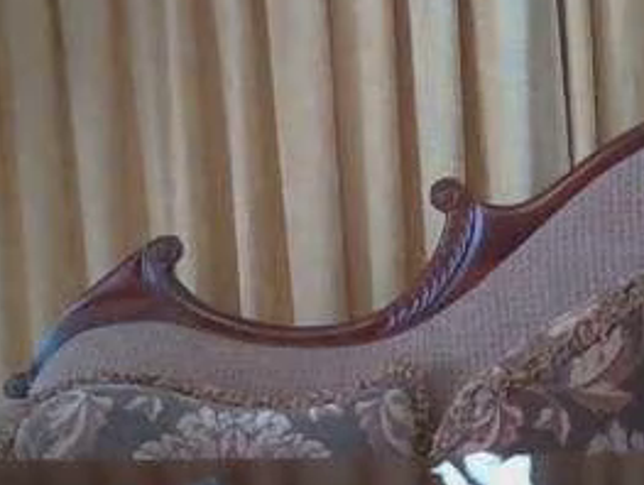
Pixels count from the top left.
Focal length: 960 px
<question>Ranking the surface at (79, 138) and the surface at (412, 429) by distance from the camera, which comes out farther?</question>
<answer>the surface at (79, 138)</answer>
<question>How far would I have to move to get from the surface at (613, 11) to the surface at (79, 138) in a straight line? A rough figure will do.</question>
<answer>1.3 meters</answer>
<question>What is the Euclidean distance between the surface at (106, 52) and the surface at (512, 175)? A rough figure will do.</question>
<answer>1.1 meters</answer>
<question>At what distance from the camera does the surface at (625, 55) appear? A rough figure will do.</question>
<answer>2.2 meters</answer>
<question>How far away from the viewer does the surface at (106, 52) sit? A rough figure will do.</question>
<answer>2.5 meters</answer>
